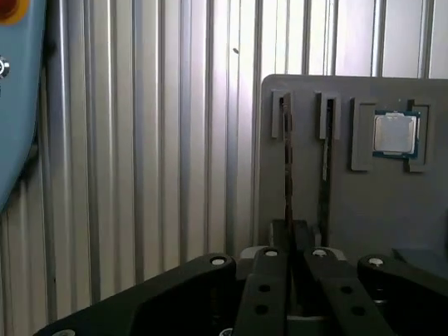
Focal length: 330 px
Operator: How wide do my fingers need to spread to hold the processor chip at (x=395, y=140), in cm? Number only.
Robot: 3.3
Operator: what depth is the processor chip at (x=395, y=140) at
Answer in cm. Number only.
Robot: 25.8
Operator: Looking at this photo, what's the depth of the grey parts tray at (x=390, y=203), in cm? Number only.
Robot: 27.1
